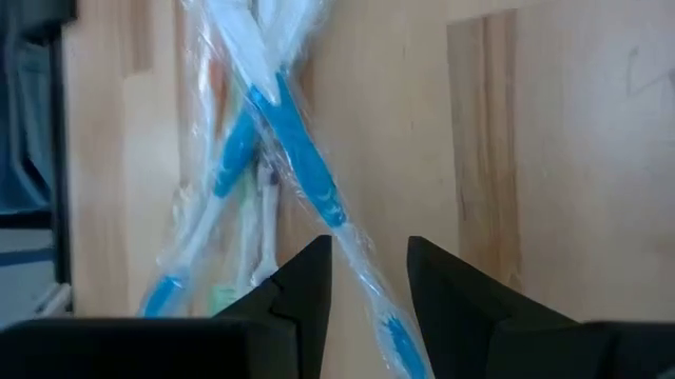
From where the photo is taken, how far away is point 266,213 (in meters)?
0.15

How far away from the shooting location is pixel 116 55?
19.1 cm

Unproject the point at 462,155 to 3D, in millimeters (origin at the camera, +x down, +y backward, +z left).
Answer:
(-12, -117, -43)

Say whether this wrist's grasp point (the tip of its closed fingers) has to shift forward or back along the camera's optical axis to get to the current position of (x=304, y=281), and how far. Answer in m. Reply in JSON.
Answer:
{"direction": "back", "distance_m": 0.036}

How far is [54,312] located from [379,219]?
213 millimetres

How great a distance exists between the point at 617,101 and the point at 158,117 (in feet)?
0.63

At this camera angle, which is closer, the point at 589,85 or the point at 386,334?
the point at 589,85

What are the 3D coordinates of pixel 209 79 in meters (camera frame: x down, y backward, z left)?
(-0.053, -0.163, 0.061)

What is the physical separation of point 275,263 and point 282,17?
0.10 metres

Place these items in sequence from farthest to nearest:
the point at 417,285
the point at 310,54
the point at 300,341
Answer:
1. the point at 310,54
2. the point at 417,285
3. the point at 300,341

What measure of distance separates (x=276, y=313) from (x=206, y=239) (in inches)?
4.39

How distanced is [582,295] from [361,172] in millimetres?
81

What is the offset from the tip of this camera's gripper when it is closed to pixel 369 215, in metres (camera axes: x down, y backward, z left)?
(-0.009, -0.022, -0.002)

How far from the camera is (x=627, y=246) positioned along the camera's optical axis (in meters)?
0.10

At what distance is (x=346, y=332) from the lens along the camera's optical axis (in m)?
0.14

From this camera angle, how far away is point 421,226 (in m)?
0.12

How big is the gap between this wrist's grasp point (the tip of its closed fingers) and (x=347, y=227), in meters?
0.03

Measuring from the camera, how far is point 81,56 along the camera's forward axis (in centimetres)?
20.3

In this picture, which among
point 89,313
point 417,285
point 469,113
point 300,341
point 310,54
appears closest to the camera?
point 300,341

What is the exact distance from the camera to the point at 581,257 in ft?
0.34

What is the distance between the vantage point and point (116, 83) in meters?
0.19

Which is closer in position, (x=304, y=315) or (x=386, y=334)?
(x=304, y=315)

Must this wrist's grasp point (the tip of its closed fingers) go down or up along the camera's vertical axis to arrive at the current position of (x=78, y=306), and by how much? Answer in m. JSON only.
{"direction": "down", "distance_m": 0.053}

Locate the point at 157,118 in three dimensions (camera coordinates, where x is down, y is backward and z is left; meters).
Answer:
(-0.038, -0.178, 0.093)

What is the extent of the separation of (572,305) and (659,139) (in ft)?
0.18

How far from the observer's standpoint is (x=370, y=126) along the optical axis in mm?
130

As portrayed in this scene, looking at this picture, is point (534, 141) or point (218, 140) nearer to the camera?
point (534, 141)
